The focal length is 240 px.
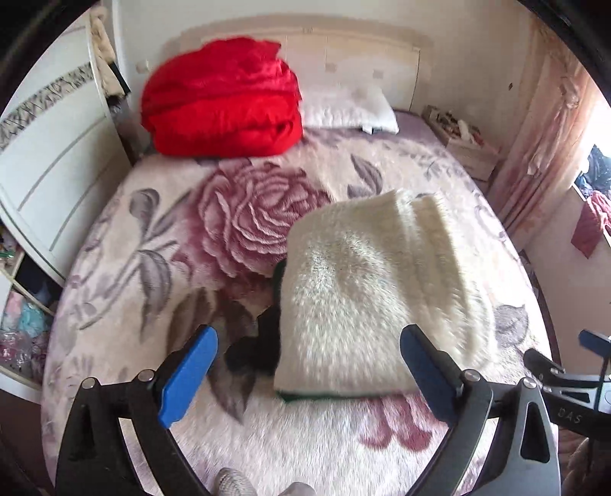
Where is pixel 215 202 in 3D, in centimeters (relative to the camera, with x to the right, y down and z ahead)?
(-26.7, -16.7, 64.3)

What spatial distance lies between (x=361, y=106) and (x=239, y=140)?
28.19 inches

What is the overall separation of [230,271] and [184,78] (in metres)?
0.73

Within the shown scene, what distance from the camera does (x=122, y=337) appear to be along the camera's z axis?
39.5 centimetres

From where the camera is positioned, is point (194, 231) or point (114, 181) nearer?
point (194, 231)

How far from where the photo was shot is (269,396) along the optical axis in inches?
14.73

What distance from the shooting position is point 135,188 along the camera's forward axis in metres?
0.67

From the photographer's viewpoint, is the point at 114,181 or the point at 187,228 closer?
the point at 187,228

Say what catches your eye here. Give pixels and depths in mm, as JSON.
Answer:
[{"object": "fleece", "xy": [367, 290], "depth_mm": 301}]

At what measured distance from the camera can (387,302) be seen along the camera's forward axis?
0.29 metres

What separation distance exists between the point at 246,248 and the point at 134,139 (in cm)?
166.0

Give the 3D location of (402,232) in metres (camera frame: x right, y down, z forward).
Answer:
(0.137, -0.037, 0.310)

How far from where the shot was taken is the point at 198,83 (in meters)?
0.58

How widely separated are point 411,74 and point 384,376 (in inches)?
61.40

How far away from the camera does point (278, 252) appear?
1.842 feet

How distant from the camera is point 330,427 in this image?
0.34m

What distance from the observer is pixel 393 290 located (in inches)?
11.49

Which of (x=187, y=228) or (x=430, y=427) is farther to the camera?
(x=187, y=228)
